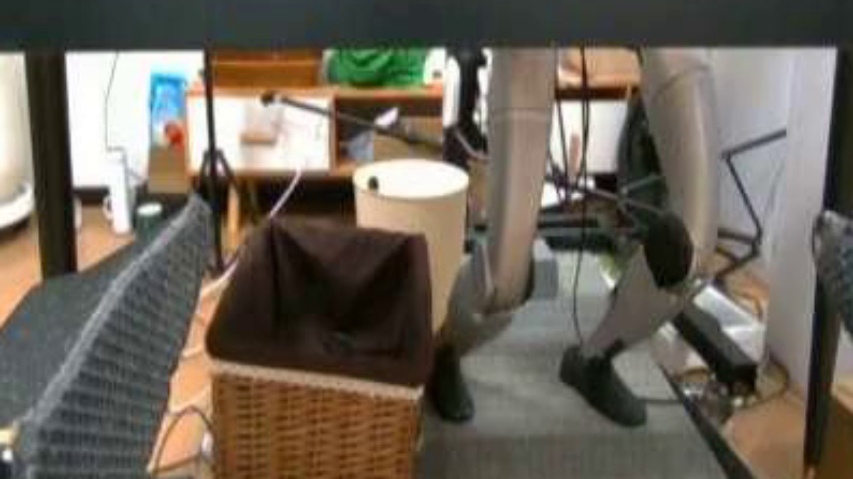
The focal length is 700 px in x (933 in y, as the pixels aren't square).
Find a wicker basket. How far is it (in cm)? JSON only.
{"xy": [310, 445], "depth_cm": 100.8}
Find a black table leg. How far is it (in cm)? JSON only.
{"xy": [841, 129], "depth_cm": 102.3}
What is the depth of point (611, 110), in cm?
252.5
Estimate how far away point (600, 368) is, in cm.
134.1
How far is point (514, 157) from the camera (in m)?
1.045
